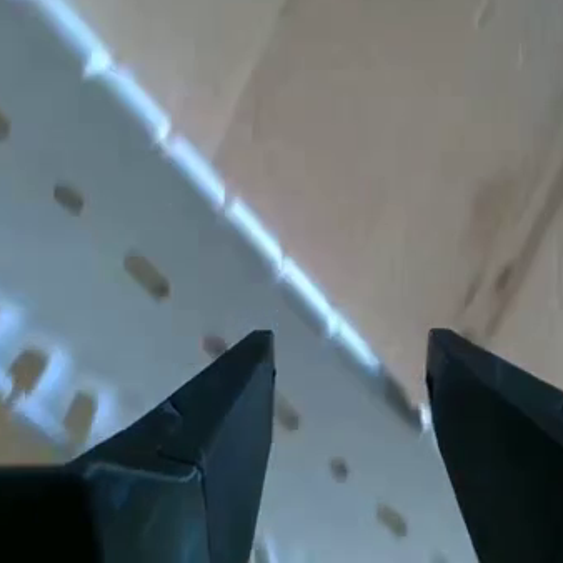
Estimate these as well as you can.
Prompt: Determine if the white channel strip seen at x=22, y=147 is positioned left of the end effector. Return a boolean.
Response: True

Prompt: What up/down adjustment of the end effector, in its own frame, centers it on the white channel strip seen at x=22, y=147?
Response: Up by 3.8 centimetres

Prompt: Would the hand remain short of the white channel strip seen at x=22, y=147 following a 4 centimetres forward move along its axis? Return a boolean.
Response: False

